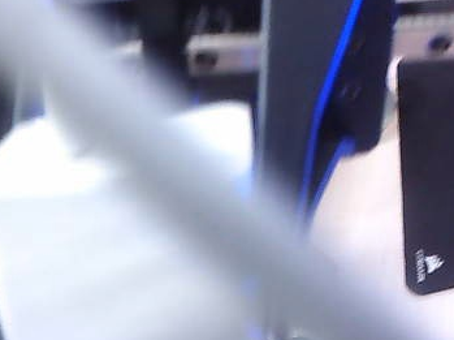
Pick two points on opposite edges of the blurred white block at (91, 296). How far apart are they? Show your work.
True span ≈ 3.3 cm
Edges: (0, 321), (208, 265)
Span in the image = √((208 - 0)² + (321 - 265)²) = 215 px
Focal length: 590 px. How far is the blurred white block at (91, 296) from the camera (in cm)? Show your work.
Depth = focal length · true span / span in the image = 590 · 3.3 / 215 = 9.1 cm
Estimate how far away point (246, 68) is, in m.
0.159
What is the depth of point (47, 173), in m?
0.089
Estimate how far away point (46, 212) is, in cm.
8.7
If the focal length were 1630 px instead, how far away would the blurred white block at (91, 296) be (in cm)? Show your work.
Depth = focal length · true span / span in the image = 1630 · 3.3 / 215 = 25.0 cm
